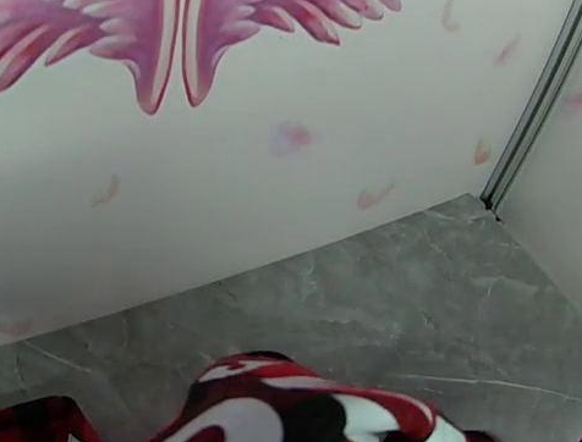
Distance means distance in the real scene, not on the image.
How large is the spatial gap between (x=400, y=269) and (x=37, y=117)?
515 millimetres

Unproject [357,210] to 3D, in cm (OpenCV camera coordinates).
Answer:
(9.0, -1.4, 69.8)

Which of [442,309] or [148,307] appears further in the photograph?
[442,309]

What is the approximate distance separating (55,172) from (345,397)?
15.18 inches

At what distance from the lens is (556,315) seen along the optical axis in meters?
0.696

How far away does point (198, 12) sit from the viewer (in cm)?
36.8

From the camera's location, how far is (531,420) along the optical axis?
1.848 feet

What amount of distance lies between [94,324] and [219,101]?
30.0 cm

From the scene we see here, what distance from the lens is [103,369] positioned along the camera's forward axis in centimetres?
51.9

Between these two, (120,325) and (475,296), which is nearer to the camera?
(120,325)

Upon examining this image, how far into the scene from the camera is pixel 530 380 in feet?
1.993

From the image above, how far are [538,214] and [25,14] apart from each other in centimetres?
81.4

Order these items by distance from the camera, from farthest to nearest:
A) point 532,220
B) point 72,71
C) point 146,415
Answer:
point 532,220
point 146,415
point 72,71

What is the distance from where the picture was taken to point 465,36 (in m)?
0.552

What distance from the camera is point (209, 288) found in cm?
62.5

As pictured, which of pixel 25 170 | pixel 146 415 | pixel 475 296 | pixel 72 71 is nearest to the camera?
pixel 72 71

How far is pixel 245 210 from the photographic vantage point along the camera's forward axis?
57.0cm

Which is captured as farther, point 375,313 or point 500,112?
point 500,112

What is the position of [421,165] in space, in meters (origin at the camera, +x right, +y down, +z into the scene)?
(0.182, -0.077, 0.705)

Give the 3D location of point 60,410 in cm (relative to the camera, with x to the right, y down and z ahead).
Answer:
(-23.2, 19.4, 45.4)

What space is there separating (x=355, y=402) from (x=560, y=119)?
796 mm

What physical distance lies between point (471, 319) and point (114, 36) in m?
0.564

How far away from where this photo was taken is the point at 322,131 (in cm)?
54.2
